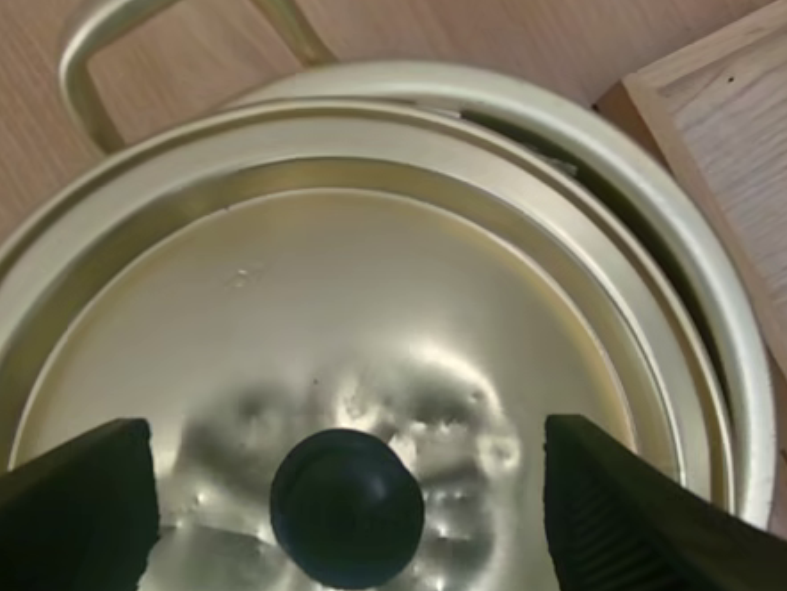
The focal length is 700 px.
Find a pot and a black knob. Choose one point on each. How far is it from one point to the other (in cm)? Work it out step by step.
Pot: pixel (422, 255), depth ≈ 15.7 cm
Black knob: pixel (348, 508), depth ≈ 12.0 cm
Gap in the image plane ≈ 4.6 cm
Depth gap = 15.7 - 12.0 = 3.7 cm
Total distance = √(gap in the image plane² + depth gap²) = √(4.6² + 3.7²) = 5.9 cm
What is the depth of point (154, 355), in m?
0.15
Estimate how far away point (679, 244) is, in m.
0.16
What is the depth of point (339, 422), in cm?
14.7
